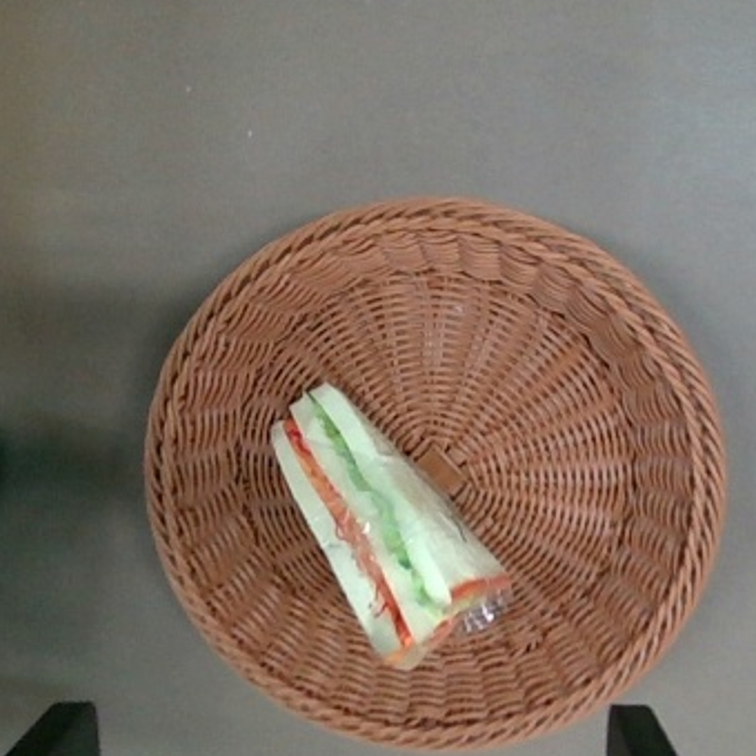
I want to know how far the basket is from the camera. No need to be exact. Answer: The depth is 0.45 metres.
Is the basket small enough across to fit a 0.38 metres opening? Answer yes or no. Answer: Yes
